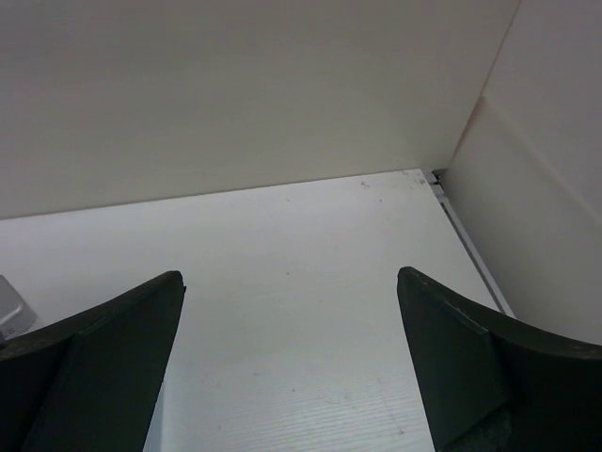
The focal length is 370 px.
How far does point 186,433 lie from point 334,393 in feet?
0.54

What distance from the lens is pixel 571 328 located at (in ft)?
1.48

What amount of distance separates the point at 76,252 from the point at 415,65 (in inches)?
21.09

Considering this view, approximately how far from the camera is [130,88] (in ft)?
1.44

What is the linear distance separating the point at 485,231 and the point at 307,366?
1.194 feet

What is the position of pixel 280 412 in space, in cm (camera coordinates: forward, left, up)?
(40.3, 2.4, -20.1)

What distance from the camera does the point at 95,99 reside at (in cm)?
44.2

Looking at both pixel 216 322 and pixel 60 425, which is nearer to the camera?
pixel 60 425

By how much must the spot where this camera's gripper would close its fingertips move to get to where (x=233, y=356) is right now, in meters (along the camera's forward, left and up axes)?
(0.291, 0.077, -0.132)

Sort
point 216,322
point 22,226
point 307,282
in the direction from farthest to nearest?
point 22,226 > point 307,282 > point 216,322

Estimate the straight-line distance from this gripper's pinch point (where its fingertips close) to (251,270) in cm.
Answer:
37.3

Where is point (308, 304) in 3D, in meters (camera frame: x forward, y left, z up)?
(0.485, -0.007, -0.099)

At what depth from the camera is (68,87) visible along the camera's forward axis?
1.392 feet

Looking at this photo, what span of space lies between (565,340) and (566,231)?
1.480 feet

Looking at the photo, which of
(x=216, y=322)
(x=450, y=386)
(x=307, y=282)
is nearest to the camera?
(x=450, y=386)

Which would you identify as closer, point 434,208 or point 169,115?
point 169,115

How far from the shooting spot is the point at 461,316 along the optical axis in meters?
0.09

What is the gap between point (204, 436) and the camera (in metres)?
0.39

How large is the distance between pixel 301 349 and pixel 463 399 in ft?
1.24

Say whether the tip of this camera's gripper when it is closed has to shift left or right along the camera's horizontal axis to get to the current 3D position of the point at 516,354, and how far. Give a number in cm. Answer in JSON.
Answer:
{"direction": "right", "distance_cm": 4.4}

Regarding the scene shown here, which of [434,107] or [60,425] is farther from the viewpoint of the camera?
[434,107]

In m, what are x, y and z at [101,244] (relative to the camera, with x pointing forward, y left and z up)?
(0.534, 0.292, -0.023)

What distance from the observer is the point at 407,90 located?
52.4 centimetres

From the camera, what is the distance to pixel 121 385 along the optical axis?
99mm

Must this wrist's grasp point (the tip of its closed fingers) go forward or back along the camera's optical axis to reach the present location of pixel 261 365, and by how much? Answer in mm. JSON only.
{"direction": "forward", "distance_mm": 285}

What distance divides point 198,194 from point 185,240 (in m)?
0.09

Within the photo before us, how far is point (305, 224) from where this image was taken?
567 mm
